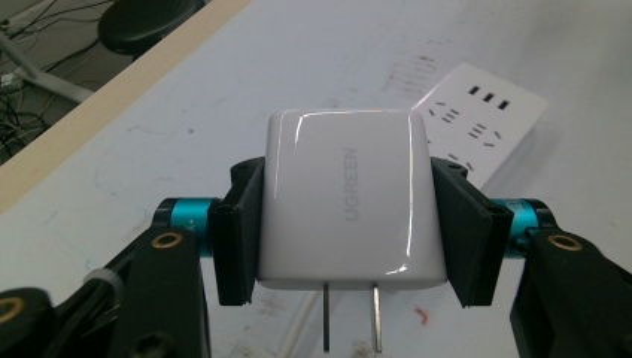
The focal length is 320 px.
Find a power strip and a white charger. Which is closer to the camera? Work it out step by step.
Power strip: pixel (482, 114), depth: about 27.6 cm
White charger: pixel (352, 234), depth: about 9.0 cm
Depths: 9.0 < 27.6
Closer: white charger
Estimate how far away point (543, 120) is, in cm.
30.5
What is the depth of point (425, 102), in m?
0.289
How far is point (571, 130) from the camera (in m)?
0.296
